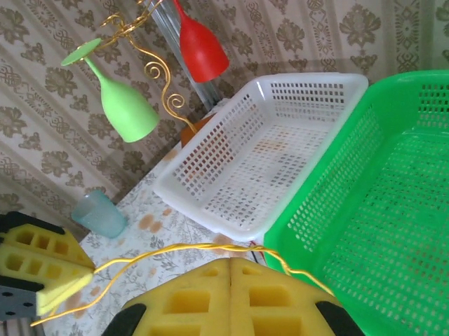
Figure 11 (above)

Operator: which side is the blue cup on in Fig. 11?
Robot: left
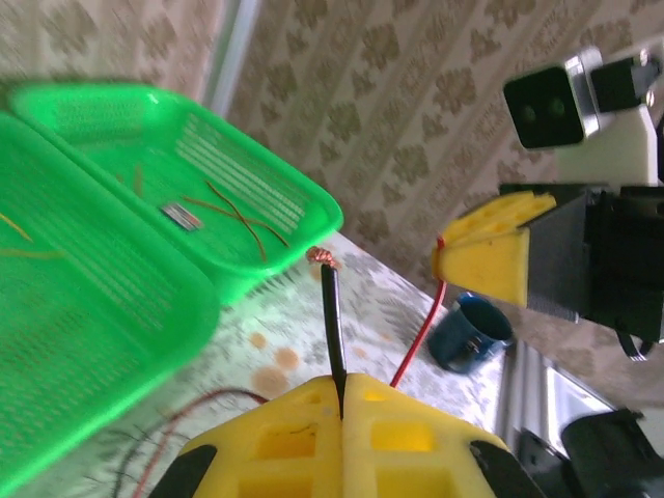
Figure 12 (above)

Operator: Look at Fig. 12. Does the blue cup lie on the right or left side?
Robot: right
